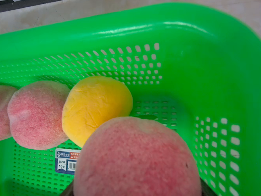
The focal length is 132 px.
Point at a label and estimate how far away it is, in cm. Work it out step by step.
Position in the image: (65, 160)
Endpoints: (65, 173), (67, 149)
Size in pixels = sqrt((67 - 65)**2 + (173 - 149)**2) = 24 px
Real size ~ 3.6 cm
Distance = focal length * real size / size in pixels = 132 * 3.6 / 24 = 19.8 cm
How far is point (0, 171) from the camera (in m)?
0.224
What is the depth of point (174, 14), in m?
0.081
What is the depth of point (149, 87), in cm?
15.8
